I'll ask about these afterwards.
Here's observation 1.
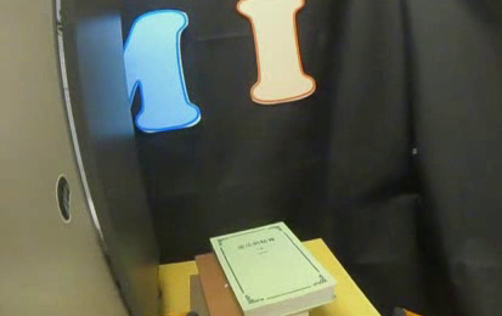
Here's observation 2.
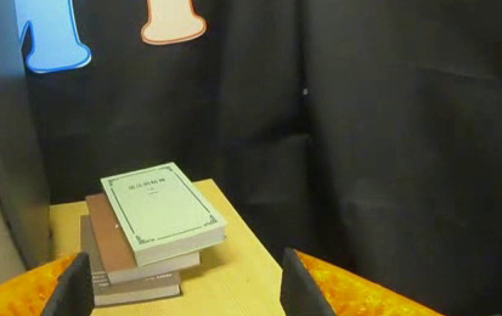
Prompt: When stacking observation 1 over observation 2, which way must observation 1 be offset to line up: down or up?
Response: Up

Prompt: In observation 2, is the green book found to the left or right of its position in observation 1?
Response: Left

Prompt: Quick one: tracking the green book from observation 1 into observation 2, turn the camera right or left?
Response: Left

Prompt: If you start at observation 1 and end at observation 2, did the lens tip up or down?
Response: Down

